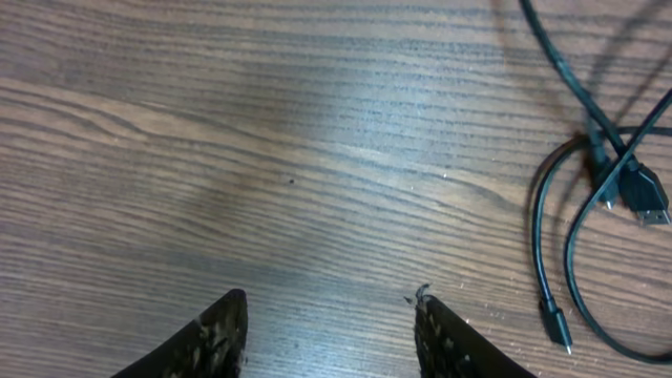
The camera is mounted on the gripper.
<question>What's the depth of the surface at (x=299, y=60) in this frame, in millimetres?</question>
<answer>About 174 mm.</answer>
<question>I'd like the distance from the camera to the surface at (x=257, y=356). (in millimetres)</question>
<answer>About 190 mm.</answer>
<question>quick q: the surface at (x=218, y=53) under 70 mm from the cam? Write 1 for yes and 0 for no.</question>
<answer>0</answer>
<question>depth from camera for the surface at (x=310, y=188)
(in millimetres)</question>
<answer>About 181 mm.</answer>
